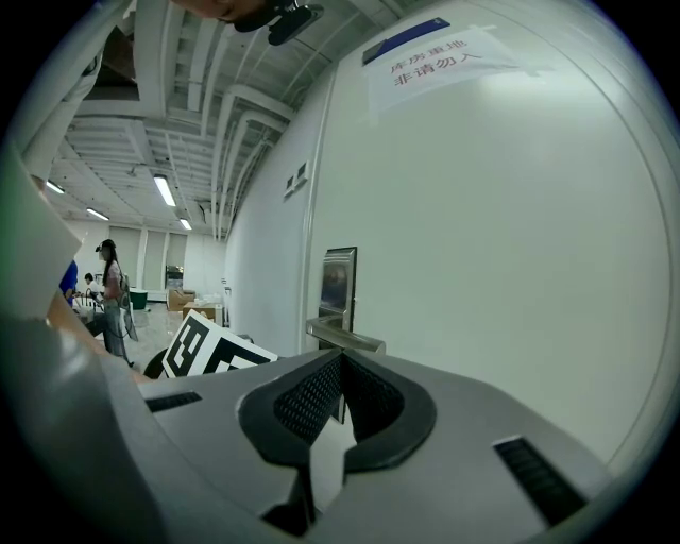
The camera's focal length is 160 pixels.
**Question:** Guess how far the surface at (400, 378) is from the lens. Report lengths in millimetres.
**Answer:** Somewhere near 66 millimetres.

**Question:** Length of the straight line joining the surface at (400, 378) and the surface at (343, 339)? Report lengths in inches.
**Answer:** My estimate is 5.2 inches.

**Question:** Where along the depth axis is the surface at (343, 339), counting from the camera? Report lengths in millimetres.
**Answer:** About 190 millimetres.

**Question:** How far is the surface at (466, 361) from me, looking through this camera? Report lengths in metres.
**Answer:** The depth is 0.132 metres.

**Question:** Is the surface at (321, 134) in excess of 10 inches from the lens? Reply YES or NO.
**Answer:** YES.

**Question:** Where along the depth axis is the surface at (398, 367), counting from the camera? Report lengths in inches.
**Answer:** It's 3.0 inches away.

